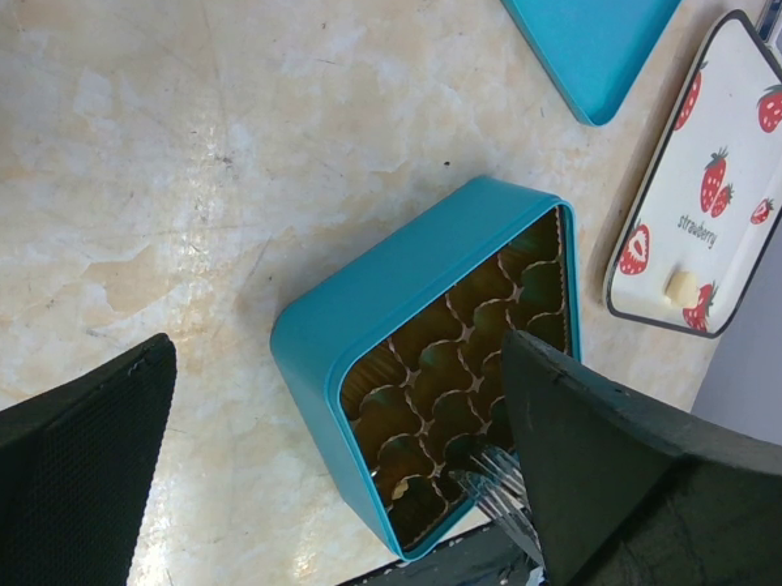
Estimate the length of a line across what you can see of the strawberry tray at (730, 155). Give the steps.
True size ≈ 27.0 cm
Edges: (653, 324), (773, 61)
Size in the image = √((773 - 653)² + (324 - 61)²) = 289 px
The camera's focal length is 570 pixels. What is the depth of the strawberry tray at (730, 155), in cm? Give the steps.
Distance from the camera = focal length × true size / size in the image = 570 × 27.0 / 289 = 53.3 cm
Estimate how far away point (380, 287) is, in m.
0.289
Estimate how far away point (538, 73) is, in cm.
35.8
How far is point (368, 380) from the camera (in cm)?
29.8
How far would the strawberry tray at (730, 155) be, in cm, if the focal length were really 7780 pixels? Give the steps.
Distance from the camera = focal length × true size / size in the image = 7780 × 27.0 / 289 = 726.9 cm
